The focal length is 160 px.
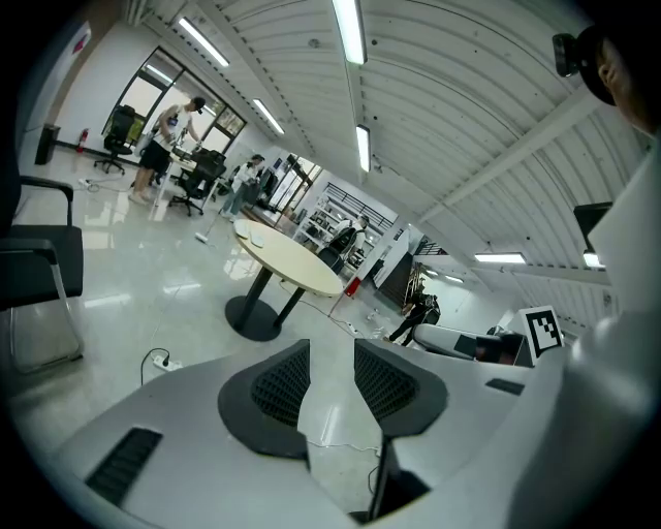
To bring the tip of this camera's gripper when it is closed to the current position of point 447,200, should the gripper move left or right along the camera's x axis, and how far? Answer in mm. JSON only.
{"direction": "right", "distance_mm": 2006}

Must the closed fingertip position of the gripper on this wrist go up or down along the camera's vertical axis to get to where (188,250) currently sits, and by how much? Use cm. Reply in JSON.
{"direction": "up", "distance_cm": 19.8}

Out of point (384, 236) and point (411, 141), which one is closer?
point (411, 141)

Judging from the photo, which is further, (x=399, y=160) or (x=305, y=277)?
(x=399, y=160)

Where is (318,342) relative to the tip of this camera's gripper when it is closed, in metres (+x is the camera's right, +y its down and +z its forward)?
(-0.173, 0.863, 1.564)

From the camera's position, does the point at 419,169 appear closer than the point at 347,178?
Yes

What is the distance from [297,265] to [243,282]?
1.064 meters

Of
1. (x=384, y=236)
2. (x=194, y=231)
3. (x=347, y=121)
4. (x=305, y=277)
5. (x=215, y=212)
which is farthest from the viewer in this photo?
(x=384, y=236)

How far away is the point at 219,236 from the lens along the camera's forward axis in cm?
225.7

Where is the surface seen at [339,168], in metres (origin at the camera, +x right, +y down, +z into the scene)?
(0.197, -2.967, 4.498)

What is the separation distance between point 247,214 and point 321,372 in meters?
4.876

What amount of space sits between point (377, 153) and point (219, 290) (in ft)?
11.481

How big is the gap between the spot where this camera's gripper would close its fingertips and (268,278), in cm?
105.2

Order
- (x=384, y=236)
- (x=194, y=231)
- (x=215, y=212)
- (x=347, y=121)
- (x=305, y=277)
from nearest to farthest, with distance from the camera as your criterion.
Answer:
(x=305, y=277), (x=194, y=231), (x=347, y=121), (x=215, y=212), (x=384, y=236)

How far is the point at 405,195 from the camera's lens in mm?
3594

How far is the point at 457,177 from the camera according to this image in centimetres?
185.2

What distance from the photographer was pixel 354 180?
4442 mm

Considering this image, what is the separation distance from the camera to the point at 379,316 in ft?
13.505

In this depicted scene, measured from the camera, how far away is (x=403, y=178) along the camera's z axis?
2536 mm

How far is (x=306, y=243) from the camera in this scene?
14.457 feet

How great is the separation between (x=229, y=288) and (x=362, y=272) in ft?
10.509

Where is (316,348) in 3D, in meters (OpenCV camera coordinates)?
(-0.178, 0.929, 1.558)

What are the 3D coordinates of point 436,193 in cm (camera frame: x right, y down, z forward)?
(204.6, -137.1, 262.1)

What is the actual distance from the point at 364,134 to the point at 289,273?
2335mm

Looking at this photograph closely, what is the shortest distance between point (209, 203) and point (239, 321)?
3.778 m

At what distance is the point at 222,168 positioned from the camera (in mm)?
2086

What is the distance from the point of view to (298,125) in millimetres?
3263
